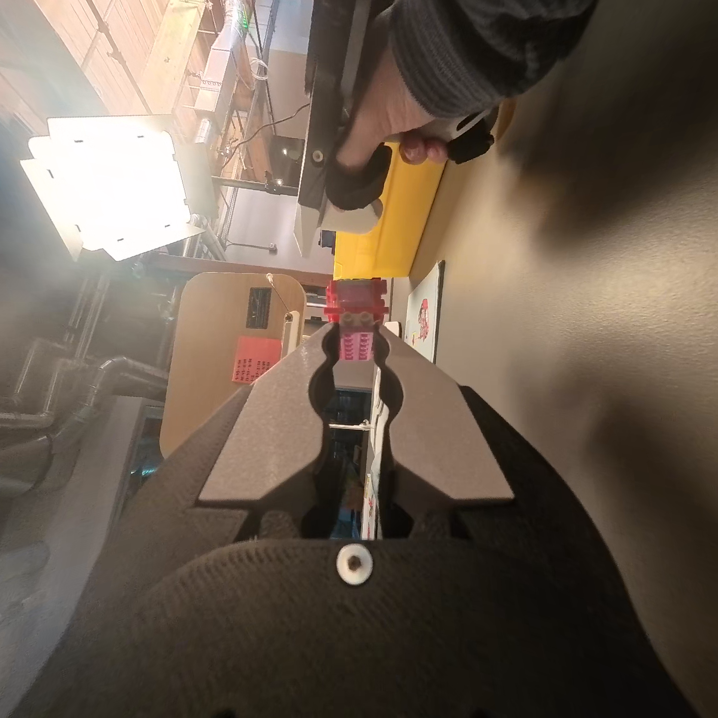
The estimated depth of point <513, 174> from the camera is 16.8 centimeters.
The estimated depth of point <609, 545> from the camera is 8.9 centimeters.
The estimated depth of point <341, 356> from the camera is 15.4 centimeters.
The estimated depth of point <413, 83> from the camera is 13.4 centimeters.
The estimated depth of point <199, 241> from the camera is 351.0 centimeters.
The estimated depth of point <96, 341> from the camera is 275.8 centimeters.
